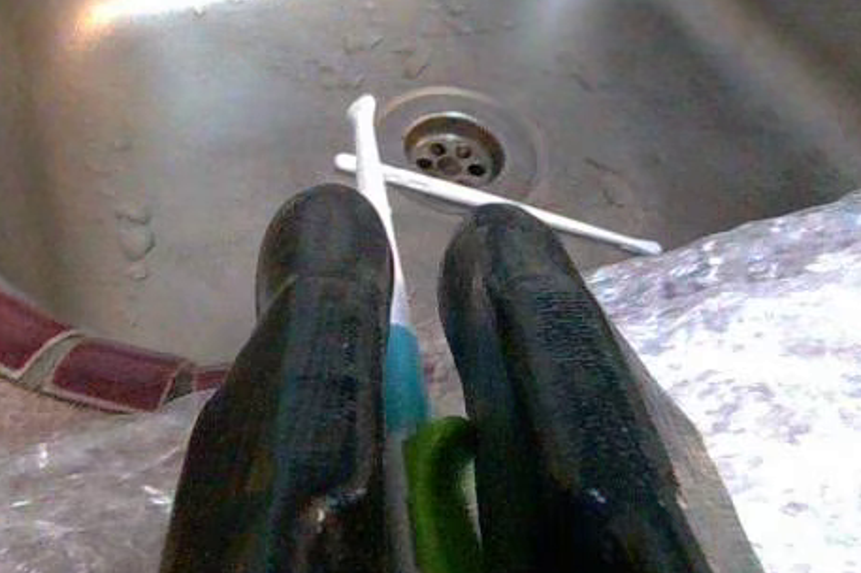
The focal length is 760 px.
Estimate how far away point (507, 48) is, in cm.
42.6
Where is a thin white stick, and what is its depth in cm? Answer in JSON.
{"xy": [424, 183], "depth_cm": 36.5}
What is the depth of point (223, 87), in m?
0.385
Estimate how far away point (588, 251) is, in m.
0.347
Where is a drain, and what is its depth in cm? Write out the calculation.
Pixel: (451, 146)
Endpoints: (407, 131), (503, 163)
Size in pixels = √((503 − 407)² + (163 − 131)²) = 101 px
Physical size ≈ 5.1 cm
Depth = focal length × physical size ÷ size in pixels = 760 × 5.1 ÷ 101 = 38.4 cm
